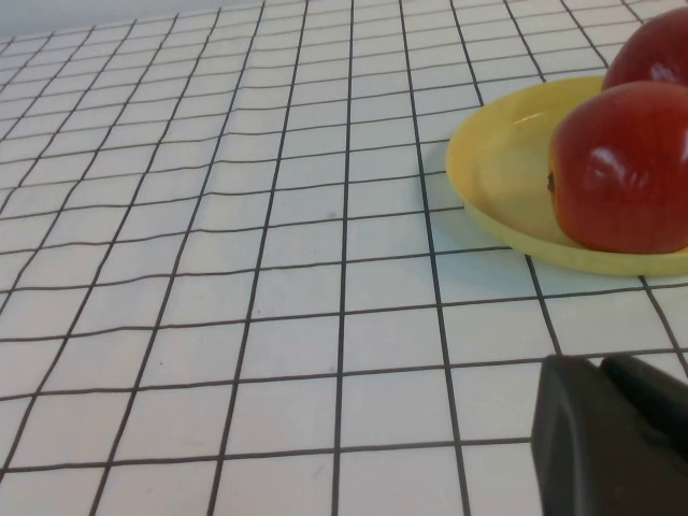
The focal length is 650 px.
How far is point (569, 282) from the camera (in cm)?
31.2
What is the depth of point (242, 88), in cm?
55.4
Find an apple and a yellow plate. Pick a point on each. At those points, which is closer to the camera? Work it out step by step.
Apple: at (619, 149), depth ≈ 27.1 cm
Yellow plate: at (498, 151), depth ≈ 40.7 cm
Comparison: 27.1 < 40.7
Closer: apple
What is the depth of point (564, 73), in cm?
48.3
